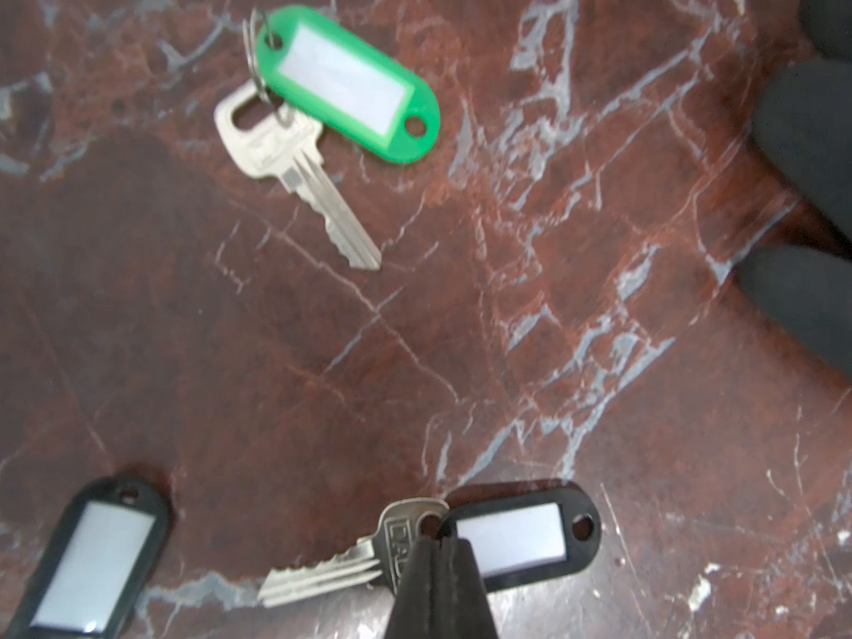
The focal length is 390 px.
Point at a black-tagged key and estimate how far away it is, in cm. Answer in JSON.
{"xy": [524, 539], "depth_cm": 10.8}
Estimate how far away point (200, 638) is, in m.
0.101
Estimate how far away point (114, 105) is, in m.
0.095
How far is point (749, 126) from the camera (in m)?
0.115
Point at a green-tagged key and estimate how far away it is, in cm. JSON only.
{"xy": [347, 83], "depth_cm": 9.8}
